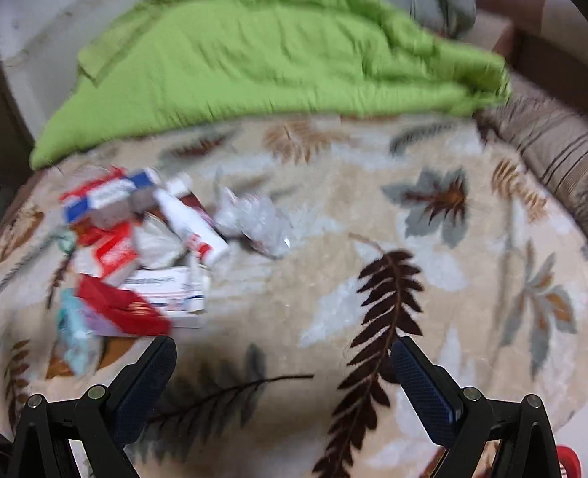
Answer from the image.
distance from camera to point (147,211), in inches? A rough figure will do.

10

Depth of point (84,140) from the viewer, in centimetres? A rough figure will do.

43

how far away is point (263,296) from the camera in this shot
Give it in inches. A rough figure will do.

8

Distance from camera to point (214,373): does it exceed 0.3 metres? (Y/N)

N

